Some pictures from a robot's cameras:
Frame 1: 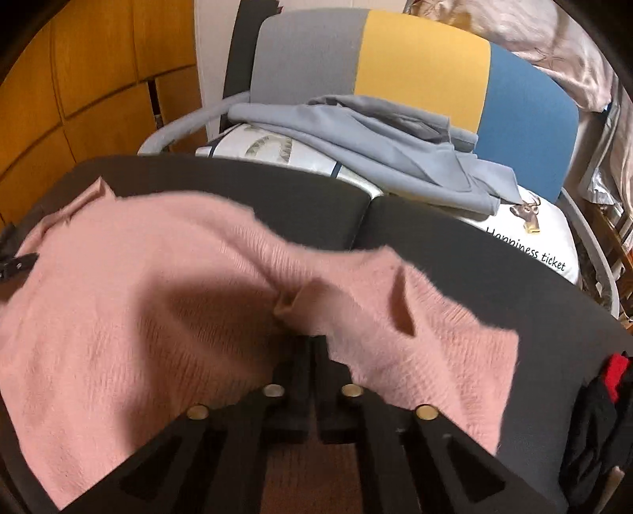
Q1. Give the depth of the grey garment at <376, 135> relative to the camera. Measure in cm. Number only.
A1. 47.4

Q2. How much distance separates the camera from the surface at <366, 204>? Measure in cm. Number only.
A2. 24.1

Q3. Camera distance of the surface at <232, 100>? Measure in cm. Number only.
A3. 63.6

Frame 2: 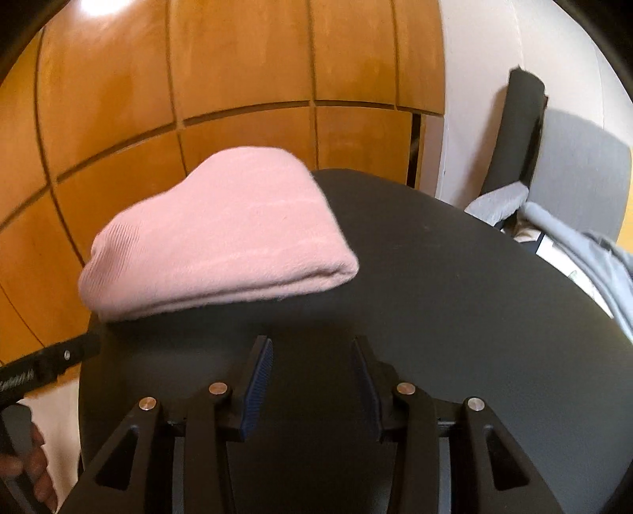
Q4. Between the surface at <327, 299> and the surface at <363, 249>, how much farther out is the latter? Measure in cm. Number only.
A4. 5.3

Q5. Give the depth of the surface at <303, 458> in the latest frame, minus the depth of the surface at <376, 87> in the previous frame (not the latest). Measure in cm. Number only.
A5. -41.5

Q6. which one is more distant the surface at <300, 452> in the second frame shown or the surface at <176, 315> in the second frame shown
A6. surface at <176, 315> in the second frame shown

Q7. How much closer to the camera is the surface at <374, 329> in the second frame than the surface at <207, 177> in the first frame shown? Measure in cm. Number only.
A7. 8.8

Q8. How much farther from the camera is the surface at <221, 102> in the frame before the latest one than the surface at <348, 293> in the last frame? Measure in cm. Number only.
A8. 39.9

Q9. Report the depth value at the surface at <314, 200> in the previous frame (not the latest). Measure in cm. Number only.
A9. 23.9

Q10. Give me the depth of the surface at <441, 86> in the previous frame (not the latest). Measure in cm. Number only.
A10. 44.7

